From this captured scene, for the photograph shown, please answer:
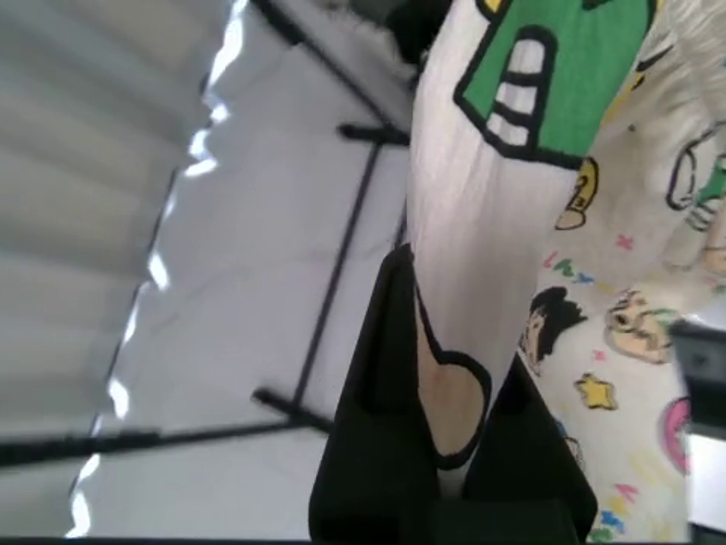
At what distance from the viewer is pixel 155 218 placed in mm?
1485

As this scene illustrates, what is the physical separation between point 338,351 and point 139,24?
99.4 centimetres

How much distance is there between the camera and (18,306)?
1.204 meters

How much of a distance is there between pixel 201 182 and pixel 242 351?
0.554m

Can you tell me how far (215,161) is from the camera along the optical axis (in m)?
1.507

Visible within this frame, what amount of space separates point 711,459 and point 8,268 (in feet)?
4.511

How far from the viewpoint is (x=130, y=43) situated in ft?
4.178

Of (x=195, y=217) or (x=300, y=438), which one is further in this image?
(x=195, y=217)

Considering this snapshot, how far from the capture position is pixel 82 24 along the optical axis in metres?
1.164

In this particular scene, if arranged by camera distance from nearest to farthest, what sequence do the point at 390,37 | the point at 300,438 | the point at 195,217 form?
the point at 390,37
the point at 300,438
the point at 195,217

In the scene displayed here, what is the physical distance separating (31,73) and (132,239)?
1.616ft

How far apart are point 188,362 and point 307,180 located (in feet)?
2.017

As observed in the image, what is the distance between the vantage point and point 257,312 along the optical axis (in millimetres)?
1333

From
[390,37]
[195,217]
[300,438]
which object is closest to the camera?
[390,37]

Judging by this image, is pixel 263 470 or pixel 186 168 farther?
pixel 186 168

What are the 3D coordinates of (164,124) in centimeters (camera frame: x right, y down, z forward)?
(-57.2, -42.3, 141.3)

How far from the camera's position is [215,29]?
1.475 metres

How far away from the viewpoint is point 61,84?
115.6 cm

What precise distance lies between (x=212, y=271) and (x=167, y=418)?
43.3 centimetres

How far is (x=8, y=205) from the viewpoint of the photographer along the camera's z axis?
113.2 centimetres

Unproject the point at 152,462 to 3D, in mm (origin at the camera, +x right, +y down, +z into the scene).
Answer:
(-595, 536, 1378)

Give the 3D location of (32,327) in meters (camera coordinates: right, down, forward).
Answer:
(-0.839, 0.141, 1.247)
